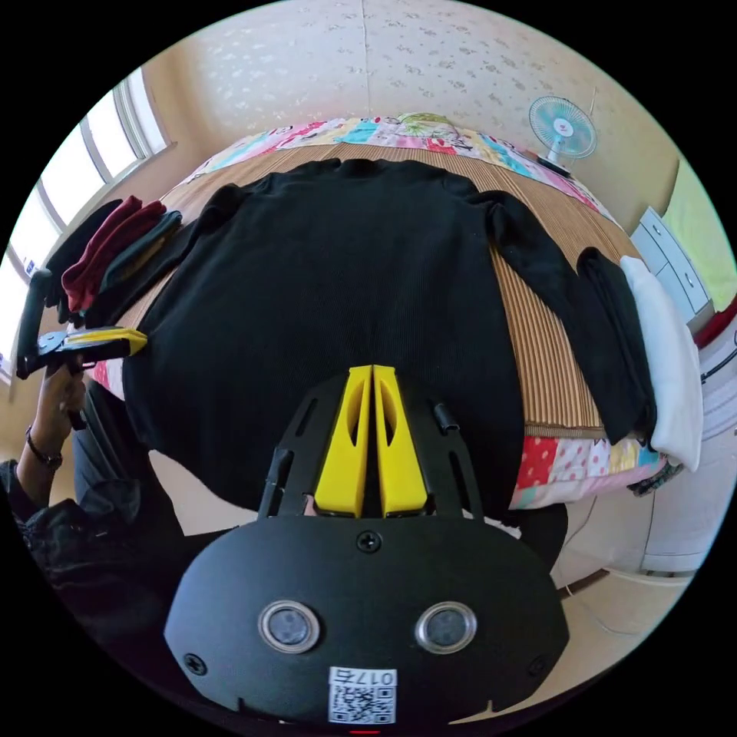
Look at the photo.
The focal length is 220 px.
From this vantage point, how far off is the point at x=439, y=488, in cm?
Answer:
Close to 6.2 centimeters.
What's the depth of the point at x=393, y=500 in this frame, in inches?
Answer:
Roughly 2.4 inches from the viewpoint.
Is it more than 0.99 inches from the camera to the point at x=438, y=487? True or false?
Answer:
true
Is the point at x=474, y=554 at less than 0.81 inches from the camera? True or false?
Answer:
false
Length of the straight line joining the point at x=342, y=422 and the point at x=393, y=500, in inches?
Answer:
Best guess: 1.5 inches.
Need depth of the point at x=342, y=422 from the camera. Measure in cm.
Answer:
I'd say 8.6 centimeters.
